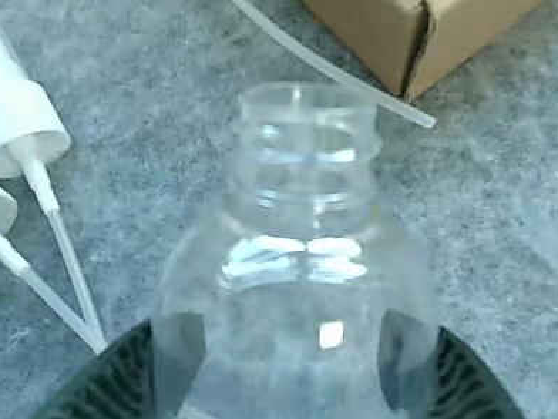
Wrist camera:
Input: How far does the camera sit from the spot at pixel (83,309)?
A: 16.4 cm
B: 10.6 cm
Output: A
Input: quick check: the spot at pixel (134,32) or the spot at pixel (33,299) closer to cam?
A: the spot at pixel (134,32)
B: the spot at pixel (33,299)
Output: B
Input: Taking 40 cm as the threshold, is the spot at pixel (516,174) beyond it from the camera?
A: Yes
B: No
Output: B
Input: Tell me if the spot at pixel (399,137) is beyond 10 cm from the camera.
A: No
B: Yes
Output: B
Input: what is distance of the spot at pixel (525,345) to the camera
A: 9.8 cm
B: 6.3 cm
C: 15.4 cm
Output: C
Input: What depth would a depth sensor at the camera report for the spot at pixel (459,176)?
A: 74.7 cm
B: 8.1 cm
C: 16.9 cm
D: 35.6 cm
Output: C
Input: Determine the distance from the spot at pixel (83,309) to the spot at pixel (33,299). Give it in cm.
Output: 1.4 cm.
